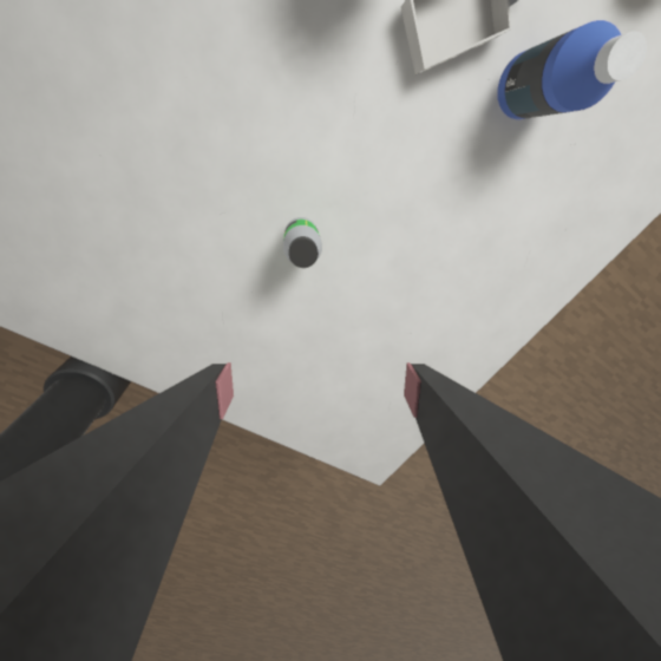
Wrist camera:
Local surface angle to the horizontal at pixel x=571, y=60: 54 degrees
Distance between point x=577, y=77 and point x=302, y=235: 10.6 inches
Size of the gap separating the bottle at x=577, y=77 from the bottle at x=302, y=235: 9.6 inches
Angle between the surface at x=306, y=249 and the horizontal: 0 degrees
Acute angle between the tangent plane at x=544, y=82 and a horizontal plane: 90 degrees
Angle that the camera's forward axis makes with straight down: 28 degrees
